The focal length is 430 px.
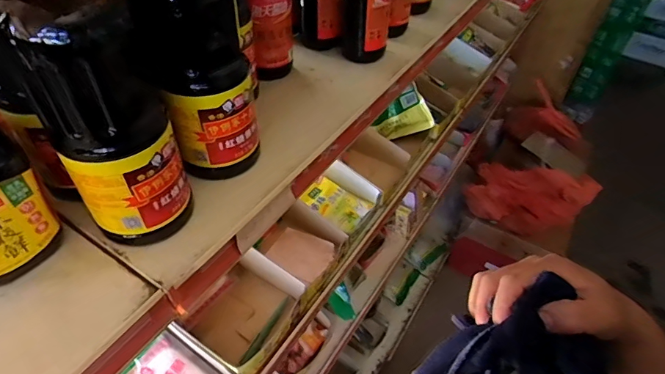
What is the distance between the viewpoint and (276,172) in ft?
1.48

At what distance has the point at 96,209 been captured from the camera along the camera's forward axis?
1.143 feet

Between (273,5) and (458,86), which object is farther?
(458,86)

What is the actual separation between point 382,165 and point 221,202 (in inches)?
21.68

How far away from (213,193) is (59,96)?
17.7 centimetres

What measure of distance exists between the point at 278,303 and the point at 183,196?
0.37 meters

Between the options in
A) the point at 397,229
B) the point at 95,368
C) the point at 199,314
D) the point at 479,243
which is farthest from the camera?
the point at 479,243

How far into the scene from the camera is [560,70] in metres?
1.67

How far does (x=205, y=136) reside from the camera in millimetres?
398

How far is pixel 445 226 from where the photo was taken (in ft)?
5.43

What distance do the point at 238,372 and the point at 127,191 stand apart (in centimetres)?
36.0

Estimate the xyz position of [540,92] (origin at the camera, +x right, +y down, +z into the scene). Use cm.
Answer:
(80.9, -36.7, 165.4)

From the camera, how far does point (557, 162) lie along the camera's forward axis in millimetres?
1502

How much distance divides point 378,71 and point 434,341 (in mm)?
1067

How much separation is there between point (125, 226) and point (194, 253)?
0.06 metres

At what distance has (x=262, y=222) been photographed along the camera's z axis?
0.42 meters

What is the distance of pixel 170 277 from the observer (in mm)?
361

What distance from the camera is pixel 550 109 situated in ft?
5.07

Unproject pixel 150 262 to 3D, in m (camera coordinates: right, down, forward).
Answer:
(-0.158, 0.065, 0.370)

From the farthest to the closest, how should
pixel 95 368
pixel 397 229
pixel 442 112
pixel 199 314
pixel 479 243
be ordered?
pixel 479 243
pixel 397 229
pixel 442 112
pixel 199 314
pixel 95 368

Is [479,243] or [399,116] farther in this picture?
[479,243]

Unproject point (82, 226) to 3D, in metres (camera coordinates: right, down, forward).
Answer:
(-0.231, 0.036, 0.393)

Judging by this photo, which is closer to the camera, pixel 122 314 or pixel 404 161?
pixel 122 314
